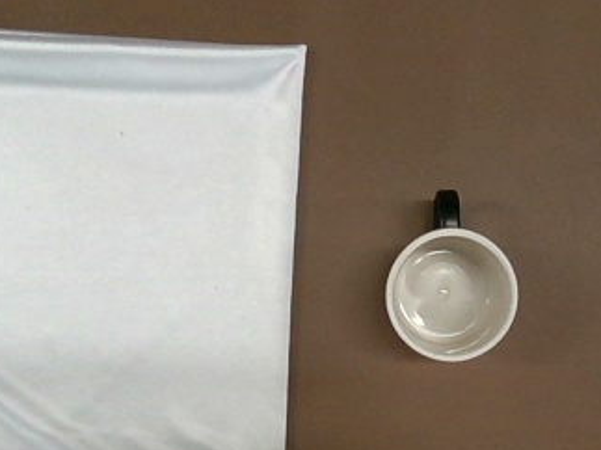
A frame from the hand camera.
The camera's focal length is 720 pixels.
(1) Give me the depth of the black handle @ (447, 218). Measure in cm. Digits only.
Solution: 58.3
(2) Calculate the distance from the black handle @ (447, 218) to the cloth @ (38, 224). Measure in cm. Digits only.
Solution: 33.3
(3) What's the minimum gripper opening that fits around the white mug @ (453, 292) (cm)? Digits only.
Solution: 10.2
